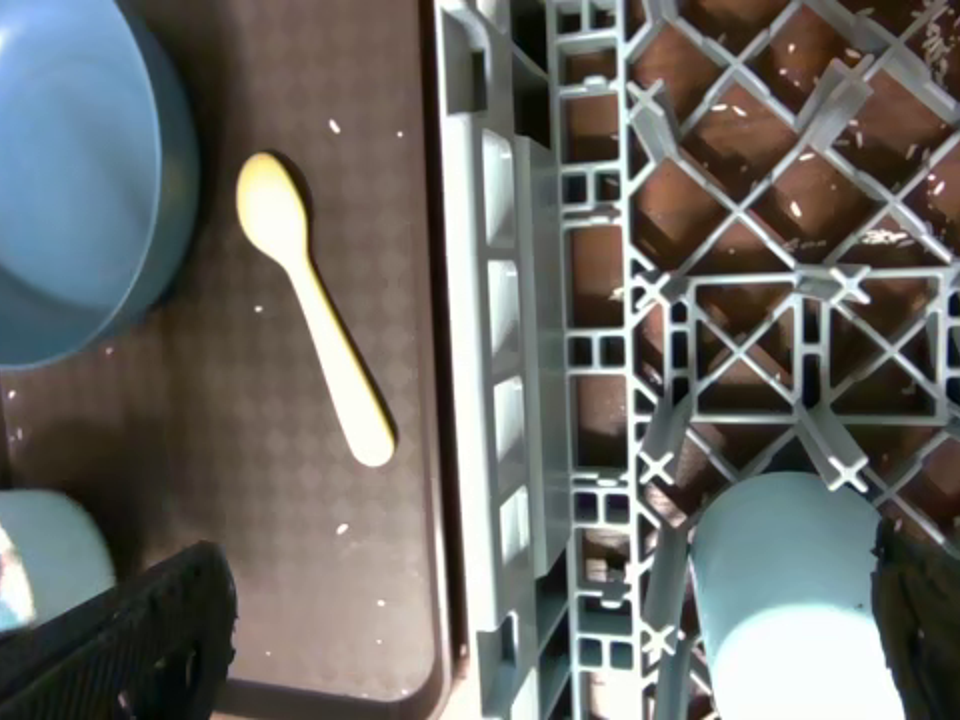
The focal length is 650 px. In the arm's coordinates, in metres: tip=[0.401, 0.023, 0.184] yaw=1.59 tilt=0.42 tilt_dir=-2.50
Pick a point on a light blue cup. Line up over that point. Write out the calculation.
Light blue cup: pixel (783, 561)
Spot straight below the gripper: (644, 416)
Offset right in the image ≈ 0.046 m
Offset up in the image ≈ -0.035 m
Image right, in the arm's axes = (cos(yaw), sin(yaw)) = (cos(1.59), sin(1.59)) = (-0.019, 1.000)
Image up, in the arm's axes = (-sin(yaw), cos(yaw)) = (-1.000, -0.019)
Move = offset right * image right + offset up * image up = 0.046 * (-0.019, 1.000) + (-0.035) * (-1.000, -0.019) = (0.034, 0.047) m
Goal = tip + move = (0.401, 0.023) + (0.034, 0.047) = (0.435, 0.070) m
Length of the move = sqrt(0.034^2 + 0.047^2) = 0.058 m
Lined up already (within 0.02 m)? 0.058 >= 0.02, so no
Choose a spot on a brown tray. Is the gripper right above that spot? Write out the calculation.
Brown tray: pixel (175, 427)
Spot straight below the gripper: (644, 416)
Offset right in the image ≈ -0.255 m
Offset up in the image ≈ -0.027 m
Image right, in the arm's axes = (cos(yaw), sin(yaw)) = (cos(1.59), sin(1.59)) = (-0.019, 1.000)
Image up, in the arm's axes = (-sin(yaw), cos(yaw)) = (-1.000, -0.019)
Move = offset right * image right + offset up * image up = -0.255 * (-0.019, 1.000) + (-0.027) * (-1.000, -0.019) = (0.032, -0.254) m
Goal = tip + move = (0.401, 0.023) + (0.032, -0.254) = (0.433, -0.231) m
Length of the move = sqrt(0.032^2 + (-0.254)^2) = 0.256 m
Lined up (within 0.02 m)? 0.256 >= 0.02, so no
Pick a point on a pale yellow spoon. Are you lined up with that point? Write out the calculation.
Pale yellow spoon: pixel (273, 209)
Spot straight below the gripper: (644, 416)
Offset right in the image ≈ -0.181 m
Offset up in the image ≈ 0.084 m
Image right, in the arm's axes = (cos(yaw), sin(yaw)) = (cos(1.59), sin(1.59)) = (-0.019, 1.000)
Image up, in the arm's axes = (-sin(yaw), cos(yaw)) = (-1.000, -0.019)
Move = offset right * image right + offset up * image up = -0.181 * (-0.019, 1.000) + 0.084 * (-1.000, -0.019) = (-0.081, -0.183) m
Goal = tip + move = (0.401, 0.023) + (-0.081, -0.183) = (0.320, -0.160) m
Length of the move = sqrt((-0.081)^2 + (-0.183)^2) = 0.200 m
Lined up (within 0.02 m)? 0.200 >= 0.02, so no
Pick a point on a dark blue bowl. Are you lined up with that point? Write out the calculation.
Dark blue bowl: pixel (51, 133)
Spot straight below the gripper: (644, 416)
Offset right in the image ≈ -0.319 m
Offset up in the image ≈ 0.130 m
Image right, in the arm's axes = (cos(yaw), sin(yaw)) = (cos(1.59), sin(1.59)) = (-0.019, 1.000)
Image up, in the arm's axes = (-sin(yaw), cos(yaw)) = (-1.000, -0.019)
Move = offset right * image right + offset up * image up = -0.319 * (-0.019, 1.000) + 0.130 * (-1.000, -0.019) = (-0.124, -0.321) m
Goal = tip + move = (0.401, 0.023) + (-0.124, -0.321) = (0.277, -0.298) m
Length of the move = sqrt((-0.124)^2 + (-0.321)^2) = 0.344 m
Lined up (within 0.02 m)? 0.344 >= 0.02, so no
